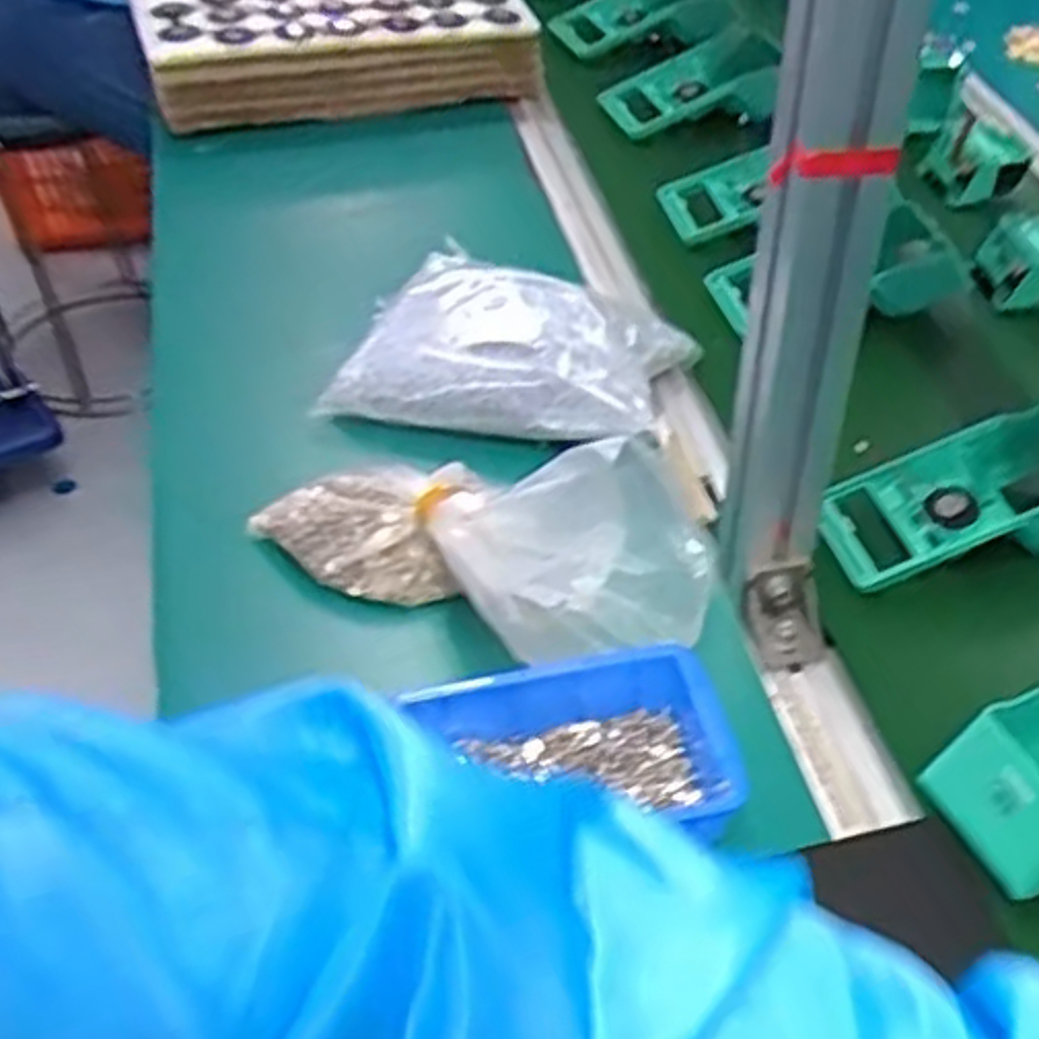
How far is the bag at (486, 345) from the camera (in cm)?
75.2
